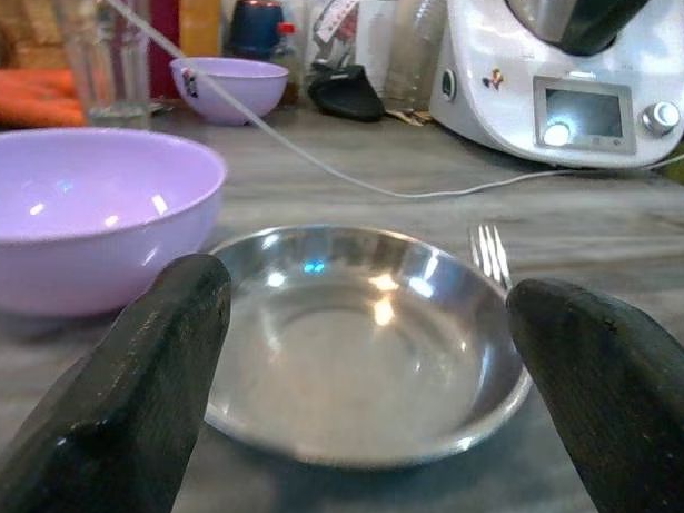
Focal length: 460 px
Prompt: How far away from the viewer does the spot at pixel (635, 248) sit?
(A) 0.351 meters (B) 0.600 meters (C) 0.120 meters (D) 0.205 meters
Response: (A) 0.351 meters

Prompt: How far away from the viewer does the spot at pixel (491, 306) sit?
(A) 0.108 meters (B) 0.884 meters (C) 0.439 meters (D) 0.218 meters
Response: (D) 0.218 meters

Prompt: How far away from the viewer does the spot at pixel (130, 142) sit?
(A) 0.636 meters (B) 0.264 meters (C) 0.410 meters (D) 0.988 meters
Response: (B) 0.264 meters

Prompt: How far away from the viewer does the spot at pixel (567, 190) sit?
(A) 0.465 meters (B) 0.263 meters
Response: (A) 0.465 meters

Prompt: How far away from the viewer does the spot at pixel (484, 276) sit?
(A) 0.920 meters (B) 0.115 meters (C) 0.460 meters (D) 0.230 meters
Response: (D) 0.230 meters

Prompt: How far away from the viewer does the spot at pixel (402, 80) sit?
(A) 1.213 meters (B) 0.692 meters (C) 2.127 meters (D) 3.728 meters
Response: (B) 0.692 meters

